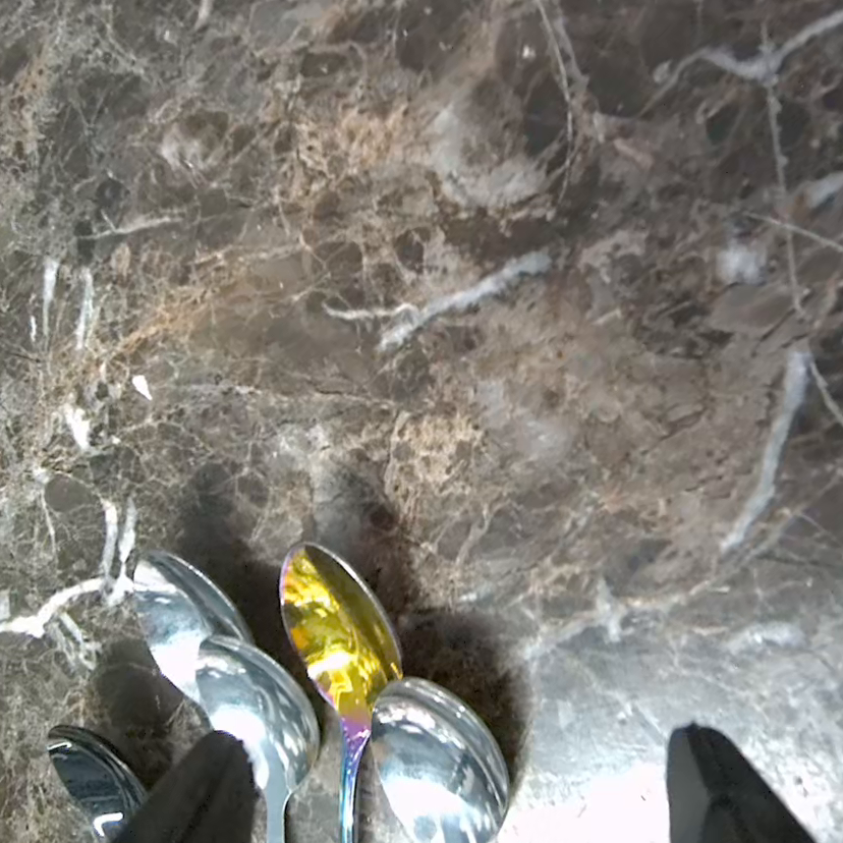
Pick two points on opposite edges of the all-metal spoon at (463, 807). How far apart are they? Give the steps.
Real size ≈ 2.7 cm
Opposite edges: (400, 822), (508, 798)
Size in pixels = sqrt((508 - 400)^2 + (822 - 798)^2) = 111 px
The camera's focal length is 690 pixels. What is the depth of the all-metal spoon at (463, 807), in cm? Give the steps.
Depth = focal length * real size / size in pixels = 690 * 2.7 / 111 = 16.8 cm
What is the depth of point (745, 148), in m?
0.139
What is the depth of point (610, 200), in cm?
15.1
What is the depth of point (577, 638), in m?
0.160
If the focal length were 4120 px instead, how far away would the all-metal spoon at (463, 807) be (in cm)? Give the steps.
Depth = focal length * real size / size in pixels = 4120 * 2.7 / 111 = 100.2 cm
